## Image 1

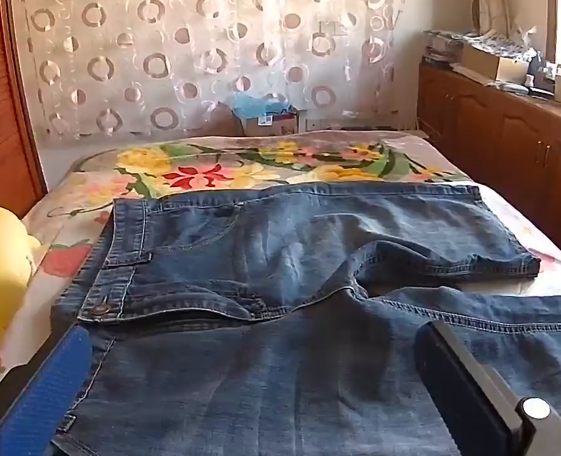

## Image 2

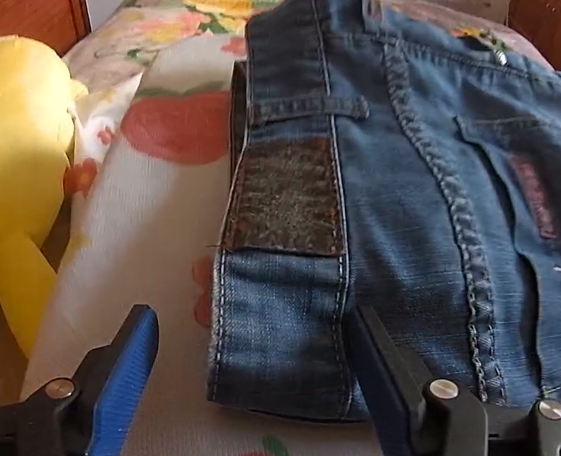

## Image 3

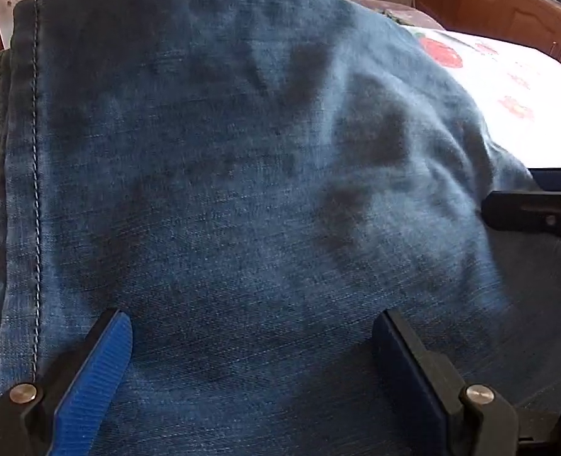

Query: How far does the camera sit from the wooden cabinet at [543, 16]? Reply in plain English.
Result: Depth: 115 centimeters.
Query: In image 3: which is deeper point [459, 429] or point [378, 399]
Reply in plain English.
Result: That would be point [378, 399].
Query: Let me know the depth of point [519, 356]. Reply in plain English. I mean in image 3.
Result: The depth is 12 centimeters.
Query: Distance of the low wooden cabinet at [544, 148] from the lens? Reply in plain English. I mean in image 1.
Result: About 135 centimeters.
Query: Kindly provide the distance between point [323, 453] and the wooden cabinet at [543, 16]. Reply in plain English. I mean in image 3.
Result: It comes to 177 centimeters.
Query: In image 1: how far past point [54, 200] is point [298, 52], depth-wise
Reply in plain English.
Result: Roughly 98 centimeters farther from the camera.
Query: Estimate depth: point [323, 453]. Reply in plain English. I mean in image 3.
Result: Point [323, 453] sits about 9 centimeters away.
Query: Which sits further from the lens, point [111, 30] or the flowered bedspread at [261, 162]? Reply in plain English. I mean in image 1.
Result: Point [111, 30] is more distant.
